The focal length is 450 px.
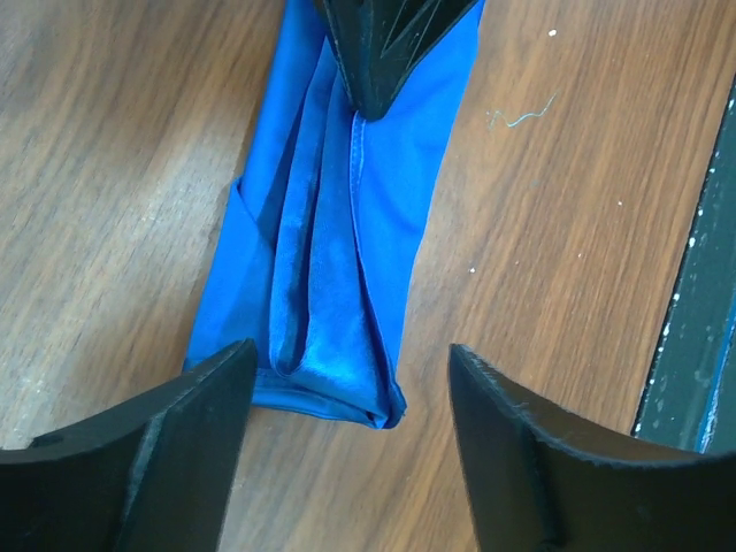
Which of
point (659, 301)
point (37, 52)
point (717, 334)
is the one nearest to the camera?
point (37, 52)

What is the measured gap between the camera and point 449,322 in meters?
0.231

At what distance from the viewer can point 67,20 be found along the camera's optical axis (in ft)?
0.542

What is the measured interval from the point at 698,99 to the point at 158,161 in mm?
355

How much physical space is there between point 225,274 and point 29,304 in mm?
69

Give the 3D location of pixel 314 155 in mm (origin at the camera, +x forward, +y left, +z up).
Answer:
(189, 26, 52)

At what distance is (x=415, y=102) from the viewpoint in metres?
0.212

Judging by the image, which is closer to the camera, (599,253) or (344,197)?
(344,197)

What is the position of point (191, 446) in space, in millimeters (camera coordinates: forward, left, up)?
(95, 39, -36)

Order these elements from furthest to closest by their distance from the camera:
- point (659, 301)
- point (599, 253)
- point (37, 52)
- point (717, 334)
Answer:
point (717, 334), point (659, 301), point (599, 253), point (37, 52)

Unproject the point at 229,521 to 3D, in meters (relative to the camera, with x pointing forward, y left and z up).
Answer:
(0.188, 0.062, -0.102)

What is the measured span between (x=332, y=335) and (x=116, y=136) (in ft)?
0.373

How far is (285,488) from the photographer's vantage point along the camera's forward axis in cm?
19.7

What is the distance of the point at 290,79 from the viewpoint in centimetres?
19.1

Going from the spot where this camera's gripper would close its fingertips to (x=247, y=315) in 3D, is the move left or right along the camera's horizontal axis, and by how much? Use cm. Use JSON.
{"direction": "left", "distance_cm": 4.3}

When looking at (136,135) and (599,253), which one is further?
(599,253)

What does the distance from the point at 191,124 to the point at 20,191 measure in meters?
0.065

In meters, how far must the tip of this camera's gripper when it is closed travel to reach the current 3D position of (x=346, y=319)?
0.028

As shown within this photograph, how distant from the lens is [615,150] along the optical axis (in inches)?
11.06

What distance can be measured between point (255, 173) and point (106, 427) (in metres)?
0.128

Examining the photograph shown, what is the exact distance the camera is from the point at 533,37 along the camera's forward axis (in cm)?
25.4

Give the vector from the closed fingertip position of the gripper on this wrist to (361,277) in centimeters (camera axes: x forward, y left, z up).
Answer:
(3.2, -0.3, 2.5)

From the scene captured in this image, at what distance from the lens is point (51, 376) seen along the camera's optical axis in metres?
0.163

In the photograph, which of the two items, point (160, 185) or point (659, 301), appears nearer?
point (160, 185)

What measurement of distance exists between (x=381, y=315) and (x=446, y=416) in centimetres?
7.6

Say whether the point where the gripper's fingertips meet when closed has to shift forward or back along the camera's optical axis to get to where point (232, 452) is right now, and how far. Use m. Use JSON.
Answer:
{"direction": "back", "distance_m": 0.024}

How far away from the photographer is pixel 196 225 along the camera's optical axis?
0.183 meters
